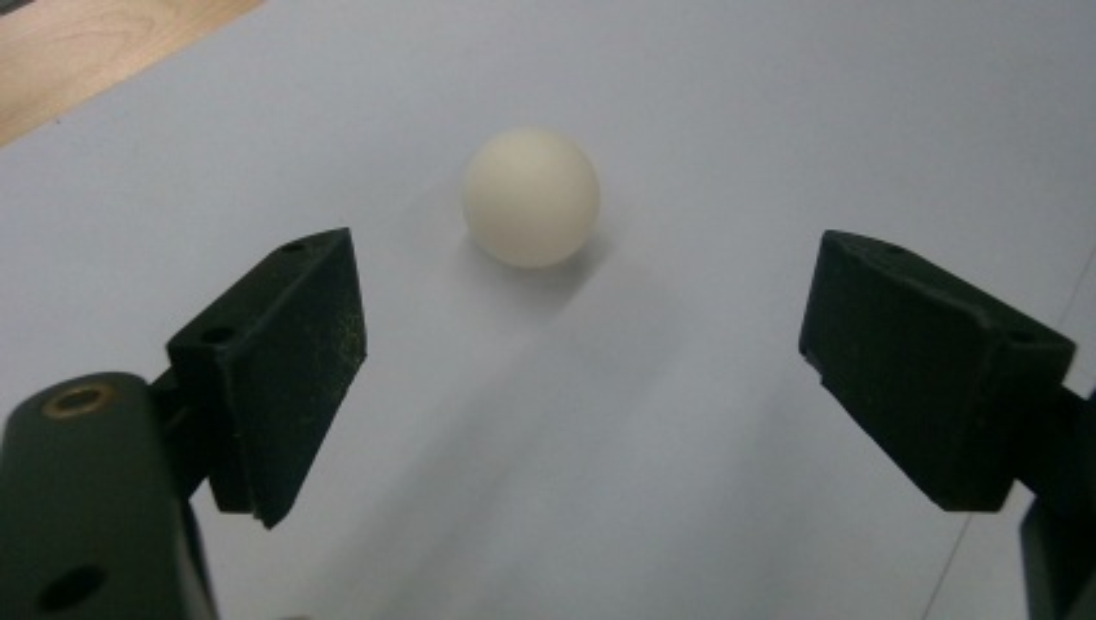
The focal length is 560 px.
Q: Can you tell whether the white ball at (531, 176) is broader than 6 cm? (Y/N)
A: N.
